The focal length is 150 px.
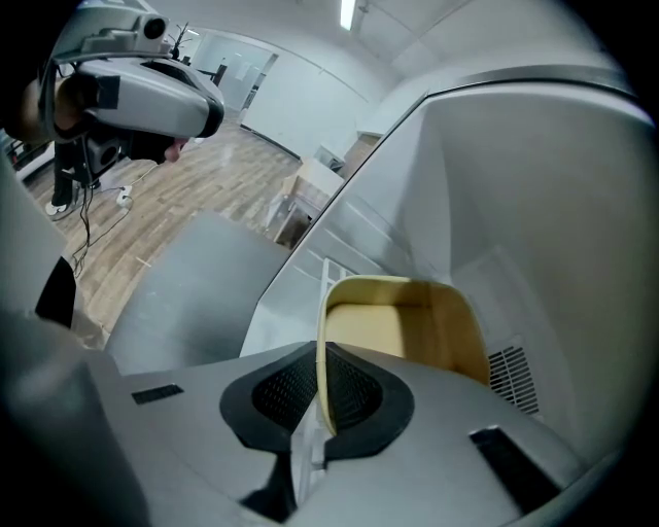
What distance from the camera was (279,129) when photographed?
2.71 metres

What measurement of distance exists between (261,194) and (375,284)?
6.975 feet

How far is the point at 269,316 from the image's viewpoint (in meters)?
0.31

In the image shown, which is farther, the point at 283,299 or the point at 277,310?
the point at 277,310

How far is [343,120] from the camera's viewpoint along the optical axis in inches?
100.94

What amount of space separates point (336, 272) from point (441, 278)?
16.7cm

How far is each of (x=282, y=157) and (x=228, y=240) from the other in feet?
11.01

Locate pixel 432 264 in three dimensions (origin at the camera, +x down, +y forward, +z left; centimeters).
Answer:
(0.0, 19.7, -15.0)

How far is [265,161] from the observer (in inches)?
92.61

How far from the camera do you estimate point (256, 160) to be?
2.21 meters

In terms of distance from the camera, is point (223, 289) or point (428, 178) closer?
point (428, 178)

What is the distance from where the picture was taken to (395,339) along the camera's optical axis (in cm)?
14.0

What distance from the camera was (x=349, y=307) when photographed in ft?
0.48

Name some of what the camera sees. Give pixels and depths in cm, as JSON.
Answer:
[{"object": "tan open-top container", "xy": [407, 324], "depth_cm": 14.5}]

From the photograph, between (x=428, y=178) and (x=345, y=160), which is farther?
(x=345, y=160)

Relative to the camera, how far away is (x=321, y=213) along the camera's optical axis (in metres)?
0.17

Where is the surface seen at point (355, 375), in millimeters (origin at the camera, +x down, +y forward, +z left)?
(62, 75, -15)

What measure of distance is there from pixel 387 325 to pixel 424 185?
14.4 centimetres
